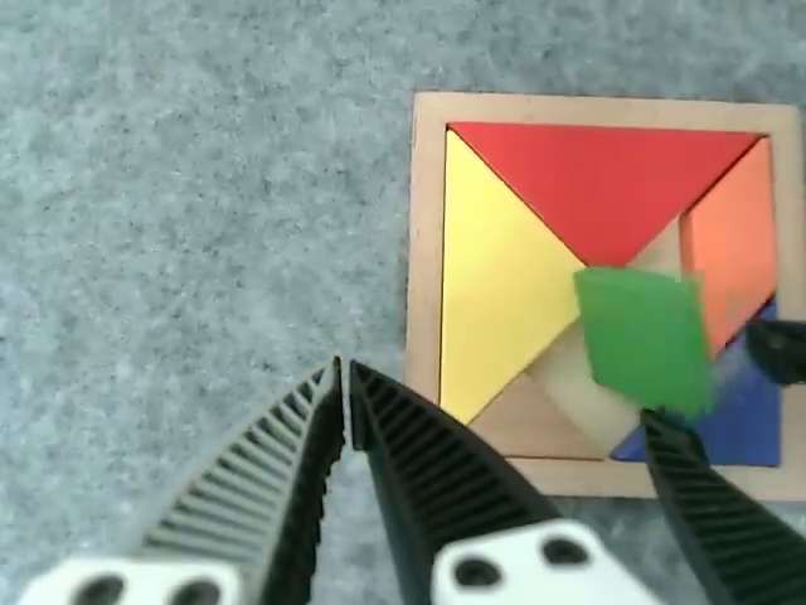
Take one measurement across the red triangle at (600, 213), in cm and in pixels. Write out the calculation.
Physical span ~ 4.3 cm
Opposite edges: (598, 264), (604, 127)
Span in the image = sqrt((604 - 598)**2 + (264 - 127)**2) = 137 px
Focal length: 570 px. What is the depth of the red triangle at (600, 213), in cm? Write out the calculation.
Distance from the camera = focal length * physical span / span in the image = 570 * 4.3 / 137 = 17.9 cm
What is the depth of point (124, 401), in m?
0.176
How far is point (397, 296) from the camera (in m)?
0.180
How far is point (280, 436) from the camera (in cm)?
10.0
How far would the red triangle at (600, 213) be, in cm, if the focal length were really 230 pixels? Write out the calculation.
Distance from the camera = focal length * physical span / span in the image = 230 * 4.3 / 137 = 7.2 cm
